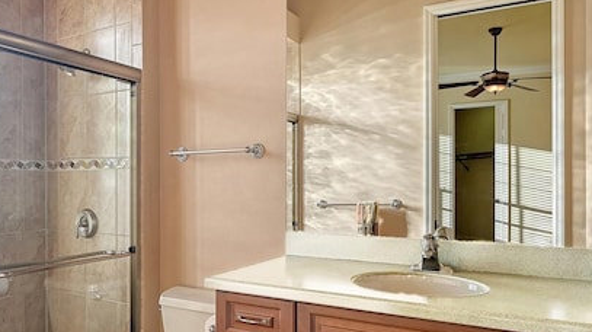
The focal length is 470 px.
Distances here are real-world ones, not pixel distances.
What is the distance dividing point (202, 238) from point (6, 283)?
0.87 meters

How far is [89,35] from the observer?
2.63 m

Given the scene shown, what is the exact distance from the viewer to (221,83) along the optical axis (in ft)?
7.55

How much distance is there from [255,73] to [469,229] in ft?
3.79

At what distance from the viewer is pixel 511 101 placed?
1.68 metres

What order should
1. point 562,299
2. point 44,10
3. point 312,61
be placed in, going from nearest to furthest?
point 562,299
point 312,61
point 44,10

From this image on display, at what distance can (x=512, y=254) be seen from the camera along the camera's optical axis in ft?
5.45

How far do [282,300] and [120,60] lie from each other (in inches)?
66.0

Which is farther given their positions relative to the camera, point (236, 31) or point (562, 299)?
point (236, 31)

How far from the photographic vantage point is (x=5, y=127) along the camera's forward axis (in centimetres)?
212

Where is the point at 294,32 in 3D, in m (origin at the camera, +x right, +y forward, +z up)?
(-0.01, 2.13, 0.59)

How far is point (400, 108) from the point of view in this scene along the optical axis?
1870 millimetres

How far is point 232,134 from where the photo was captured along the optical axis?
226 cm

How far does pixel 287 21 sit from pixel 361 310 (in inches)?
53.0

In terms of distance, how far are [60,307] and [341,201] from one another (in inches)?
56.4

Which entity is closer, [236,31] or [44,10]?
[236,31]

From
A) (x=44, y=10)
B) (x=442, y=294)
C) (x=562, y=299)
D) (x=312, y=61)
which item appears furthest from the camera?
(x=44, y=10)

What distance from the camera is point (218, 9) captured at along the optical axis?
233cm

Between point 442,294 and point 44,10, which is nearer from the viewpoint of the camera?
point 442,294

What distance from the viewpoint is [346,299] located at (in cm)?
134

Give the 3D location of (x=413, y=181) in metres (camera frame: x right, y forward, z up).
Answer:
(0.45, 1.83, -0.06)

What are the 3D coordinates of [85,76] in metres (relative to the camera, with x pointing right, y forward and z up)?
(-0.99, 2.25, 0.42)

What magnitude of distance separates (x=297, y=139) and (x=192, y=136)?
1.97 feet
